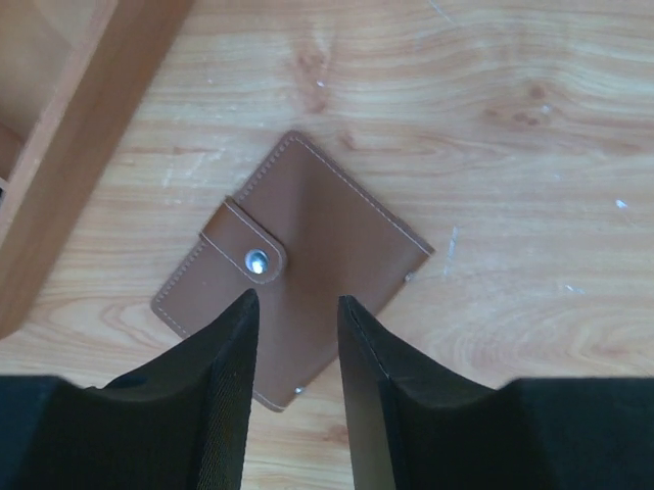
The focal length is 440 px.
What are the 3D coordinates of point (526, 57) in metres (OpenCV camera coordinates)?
(0.080, -0.075, 0.181)

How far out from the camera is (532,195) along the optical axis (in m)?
0.191

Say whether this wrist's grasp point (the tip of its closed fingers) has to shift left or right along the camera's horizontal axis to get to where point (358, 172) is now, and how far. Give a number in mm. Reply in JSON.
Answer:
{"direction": "right", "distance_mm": 23}

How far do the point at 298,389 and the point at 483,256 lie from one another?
10.2cm

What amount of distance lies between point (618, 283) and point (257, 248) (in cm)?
15.6

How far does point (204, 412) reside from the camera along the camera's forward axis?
7.3 centimetres

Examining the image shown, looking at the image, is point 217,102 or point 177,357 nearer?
point 177,357

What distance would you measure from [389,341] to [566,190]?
129 millimetres

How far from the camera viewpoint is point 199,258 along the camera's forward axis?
19.1 cm

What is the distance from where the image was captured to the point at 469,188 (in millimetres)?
192

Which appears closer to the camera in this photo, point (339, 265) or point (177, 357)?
point (177, 357)

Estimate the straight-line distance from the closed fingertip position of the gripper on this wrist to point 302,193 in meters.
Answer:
0.055

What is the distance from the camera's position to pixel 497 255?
197 millimetres

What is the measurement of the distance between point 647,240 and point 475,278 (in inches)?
2.79

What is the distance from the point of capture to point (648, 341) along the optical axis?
199 mm

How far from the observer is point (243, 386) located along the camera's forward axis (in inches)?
4.85

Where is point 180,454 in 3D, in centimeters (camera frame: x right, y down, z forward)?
(-2.0, 2.9, 5.9)

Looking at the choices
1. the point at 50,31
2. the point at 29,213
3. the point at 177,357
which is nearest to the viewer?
the point at 177,357

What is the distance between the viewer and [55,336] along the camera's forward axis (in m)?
0.220

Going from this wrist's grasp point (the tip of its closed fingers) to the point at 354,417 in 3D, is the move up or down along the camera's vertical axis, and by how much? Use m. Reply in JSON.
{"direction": "down", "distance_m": 0.025}

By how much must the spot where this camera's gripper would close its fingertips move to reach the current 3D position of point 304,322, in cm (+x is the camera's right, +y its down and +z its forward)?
(0.0, 1.4, 4.7)

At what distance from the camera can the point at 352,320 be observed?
0.121 meters

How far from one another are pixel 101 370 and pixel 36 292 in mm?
51

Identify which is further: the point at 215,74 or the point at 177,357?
the point at 215,74

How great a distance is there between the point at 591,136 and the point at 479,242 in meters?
0.061

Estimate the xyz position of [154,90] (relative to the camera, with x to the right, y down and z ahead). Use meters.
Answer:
(-0.077, -0.069, 0.193)

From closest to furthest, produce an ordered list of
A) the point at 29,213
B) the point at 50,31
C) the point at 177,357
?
the point at 177,357 < the point at 29,213 < the point at 50,31
